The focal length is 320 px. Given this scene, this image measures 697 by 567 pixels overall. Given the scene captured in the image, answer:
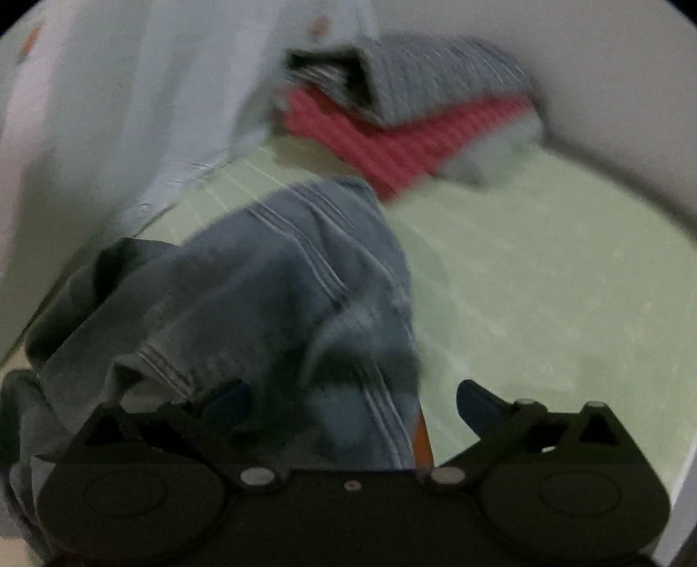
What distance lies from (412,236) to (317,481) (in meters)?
0.254

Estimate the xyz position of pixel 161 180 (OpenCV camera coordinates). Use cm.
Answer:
(-30.2, -19.0, 40.8)

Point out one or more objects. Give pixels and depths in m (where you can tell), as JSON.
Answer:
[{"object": "jeans", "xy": [270, 296]}, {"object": "green table", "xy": [545, 283], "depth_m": 0.227}]

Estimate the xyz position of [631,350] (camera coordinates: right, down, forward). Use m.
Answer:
(0.203, 0.034, 0.176)

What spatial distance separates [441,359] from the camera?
8.20 inches

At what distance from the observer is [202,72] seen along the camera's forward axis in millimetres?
346

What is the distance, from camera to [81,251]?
14.02 inches

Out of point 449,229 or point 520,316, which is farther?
point 449,229

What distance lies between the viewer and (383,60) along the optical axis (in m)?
0.224

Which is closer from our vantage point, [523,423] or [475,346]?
[523,423]

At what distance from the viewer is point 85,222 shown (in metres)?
0.338

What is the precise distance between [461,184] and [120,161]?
0.456 m

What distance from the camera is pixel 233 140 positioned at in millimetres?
443

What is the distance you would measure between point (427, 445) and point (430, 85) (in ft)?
0.961

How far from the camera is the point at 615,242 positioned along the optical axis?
23.8cm

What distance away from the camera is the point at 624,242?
236 mm

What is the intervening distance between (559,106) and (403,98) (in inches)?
10.79

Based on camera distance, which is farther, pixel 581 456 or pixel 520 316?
pixel 520 316
